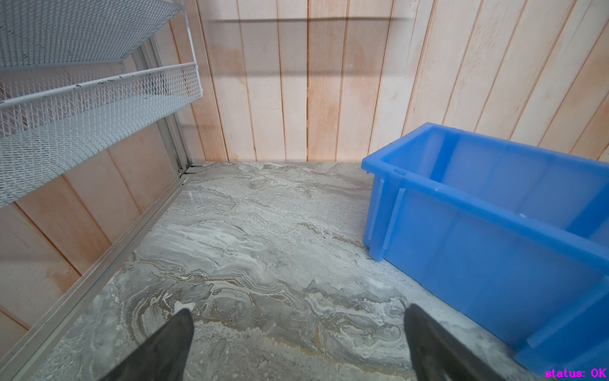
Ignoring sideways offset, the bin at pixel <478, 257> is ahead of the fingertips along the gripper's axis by 3 inches.
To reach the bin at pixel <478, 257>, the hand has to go right.
